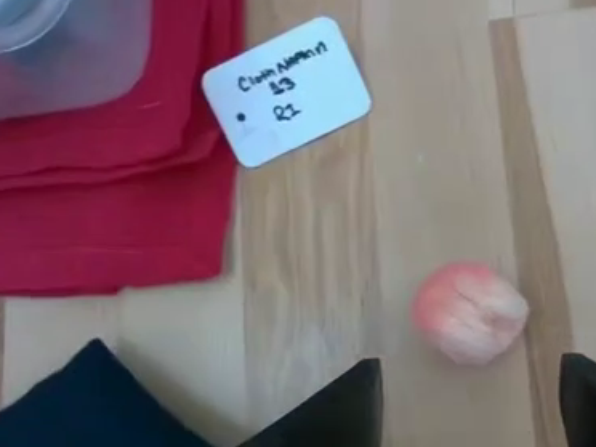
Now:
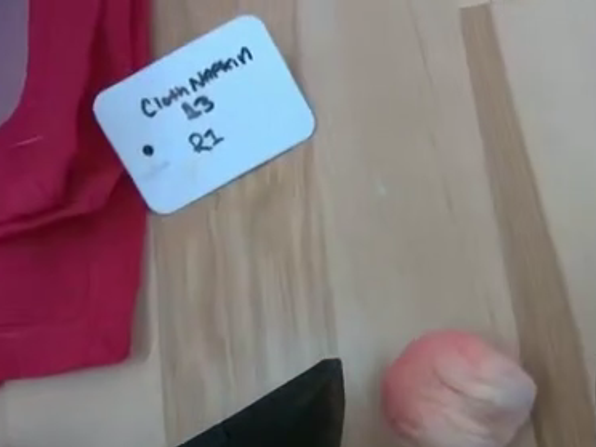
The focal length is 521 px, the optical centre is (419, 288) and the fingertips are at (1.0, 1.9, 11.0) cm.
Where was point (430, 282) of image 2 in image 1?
[453, 230]
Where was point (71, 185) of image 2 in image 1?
[186, 139]
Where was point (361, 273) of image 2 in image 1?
[400, 219]
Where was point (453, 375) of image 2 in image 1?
[468, 293]
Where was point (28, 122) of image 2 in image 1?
[149, 90]
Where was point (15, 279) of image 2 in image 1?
[136, 210]
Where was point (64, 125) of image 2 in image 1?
[181, 94]
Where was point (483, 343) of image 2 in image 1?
[491, 274]
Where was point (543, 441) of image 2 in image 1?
[531, 348]
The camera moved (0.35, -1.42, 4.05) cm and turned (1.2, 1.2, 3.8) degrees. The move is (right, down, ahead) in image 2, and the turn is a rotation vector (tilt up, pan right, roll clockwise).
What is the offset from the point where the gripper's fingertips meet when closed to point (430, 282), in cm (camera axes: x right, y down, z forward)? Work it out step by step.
Same point in image 1: (453, 230)
Lens distortion: small
Without the rotation = (453, 230) rotated by (-1.2, -1.2, -3.8) degrees = (438, 239)
Disparity in y = 239 - 282 = -43 px
Pixels from centre = 239 - 288 = -49 px
Depth = (focal length × move down - pixels from centre × move ahead) / disparity = (521 × (-1.42) - (-49) × 4.05) / (-43) = (-739.82 - (-198.45)) / (-43) = -541.37 / (-43) = 12.6 cm
Right of the camera = (x - centre x) × depth / focal length = (430 - 419) × 12.6 / 521 = 0.3 cm
Down from the camera = (y - centre y) × depth / focal length = (282 - 288) × 12.6 / 521 = -0.1 cm
Offset = (right, down, depth) - fingertips = (0.3, -0.1, 12.6) - (1.0, 1.9, 11.0) = (-0.7, -2.0, 1.6) cm
Is that point where the fingertips would close? no
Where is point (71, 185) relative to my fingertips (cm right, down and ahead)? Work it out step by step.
Same point in image 1: (186, 139)
Lens distortion: small
Without the rotation = (186, 139) rotated by (-1.2, -1.2, -3.8) degrees = (165, 165)
Disparity in x = 165 - 71 = 94 px
Pixels from centre = 165 - 419 = -254 px
Depth = (focal length × move right - pixels from centre × move ahead) / disparity = (521 × 0.35 - (-254) × 4.05) / 94 = (182.35 - (-1028.7)) / 94 = 1211.05 / 94 = 12.9 cm
Right of the camera = (x - centre x) × depth / focal length = (71 - 419) × 12.9 / 521 = -8.6 cm
Down from the camera = (y - centre y) × depth / focal length = (185 - 288) × 12.9 / 521 = -2.6 cm
Offset = (right, down, depth) - fingertips = (-8.6, -2.6, 12.9) - (1.0, 1.9, 11.0) = (-9.6, -4.5, 1.9) cm
Is that point where the fingertips would close? no
